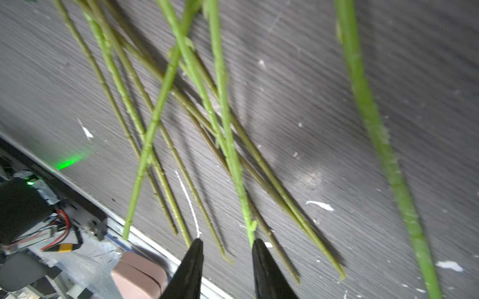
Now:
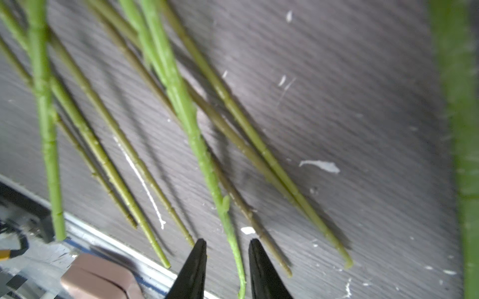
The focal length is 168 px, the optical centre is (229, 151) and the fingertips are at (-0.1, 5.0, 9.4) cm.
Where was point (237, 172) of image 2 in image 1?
[261, 203]
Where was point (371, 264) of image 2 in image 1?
[361, 279]
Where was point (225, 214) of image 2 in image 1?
[252, 232]
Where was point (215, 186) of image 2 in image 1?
[248, 213]
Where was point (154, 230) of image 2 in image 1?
[190, 238]
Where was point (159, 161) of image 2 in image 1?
[205, 190]
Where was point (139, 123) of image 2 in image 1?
[196, 165]
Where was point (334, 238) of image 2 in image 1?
[330, 255]
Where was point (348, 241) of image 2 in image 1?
[343, 260]
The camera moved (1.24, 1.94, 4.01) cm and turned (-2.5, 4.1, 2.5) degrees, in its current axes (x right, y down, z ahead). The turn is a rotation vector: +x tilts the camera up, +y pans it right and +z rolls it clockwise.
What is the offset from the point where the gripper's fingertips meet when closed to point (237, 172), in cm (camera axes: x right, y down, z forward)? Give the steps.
In image 1: (261, 203)
Lens distortion: small, but non-square pixels can throw off triangulation
Depth ~ 8.6 cm
Right of the camera = (x - centre x) * depth / focal length = (237 - 229) * 8.6 / 168 = 0.4 cm
Down from the camera = (y - centre y) * depth / focal length = (172 - 151) * 8.6 / 168 = 1.1 cm
From the fingertips = (right, down, depth) - fingertips = (0.4, 1.1, 8.6) - (-0.1, 5.0, 9.4) = (0.5, -3.9, -0.8) cm
Between the fingers? no
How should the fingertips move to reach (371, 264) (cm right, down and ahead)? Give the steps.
In image 1: (361, 279)
Lens distortion: small
Corrected for the turn = (361, 279) rotated by (2.5, -4.1, -2.5) degrees = (344, 257)
Disparity in x = 344 - 371 = -27 px
Pixels from centre = 344 - 229 = 115 px
Depth = (focal length * move right - pixels from centre * move ahead) / disparity = (168 * 1.24 - 115 * 4.01) / (-27) = (208.32 - 461.15) / (-27) = -252.83 / (-27) = 9.4 cm
Right of the camera ~ 8.0 cm
Down from the camera ~ 5.9 cm
From the fingertips = (right, down, depth) - fingertips = (8.0, 5.9, 9.4) - (-0.1, 5.0, 9.4) = (8.1, 0.9, 0.0) cm
Between the fingers? no
